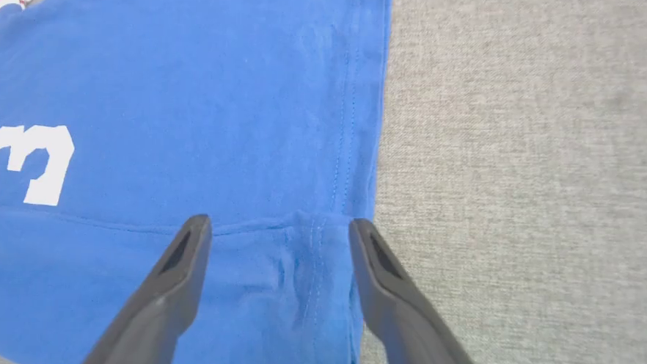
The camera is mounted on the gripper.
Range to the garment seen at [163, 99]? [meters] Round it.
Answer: Around 0.20 m.
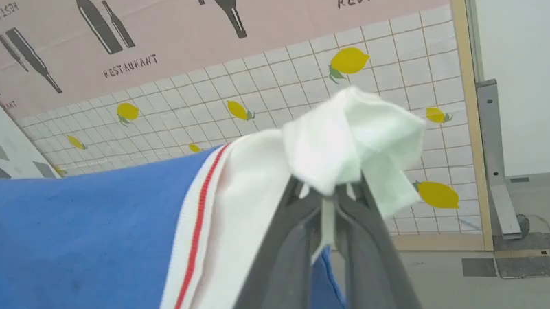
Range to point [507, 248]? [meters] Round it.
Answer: Around 0.76 m.
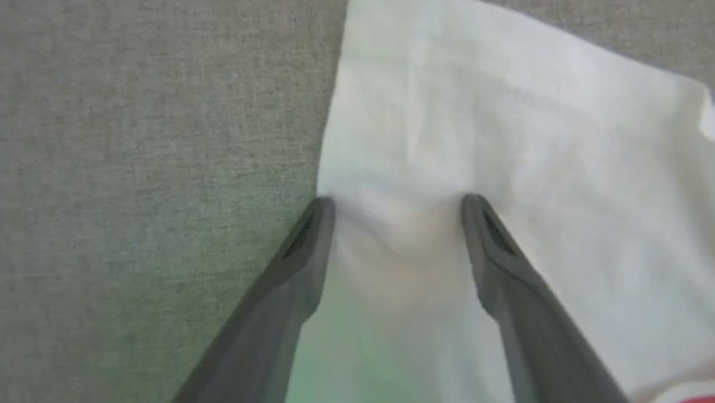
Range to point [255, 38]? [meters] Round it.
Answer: Around 0.09 m.
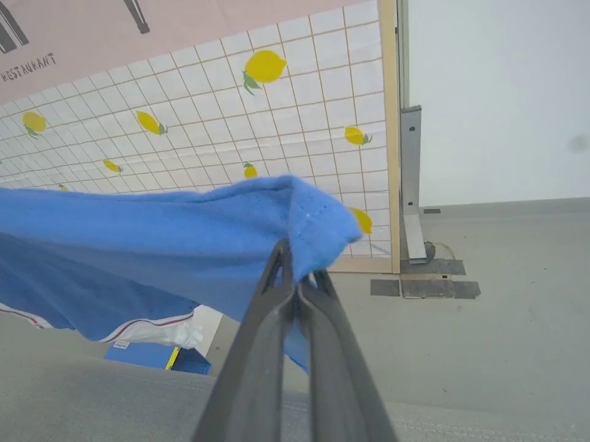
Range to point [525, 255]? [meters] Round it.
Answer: Around 0.75 m.
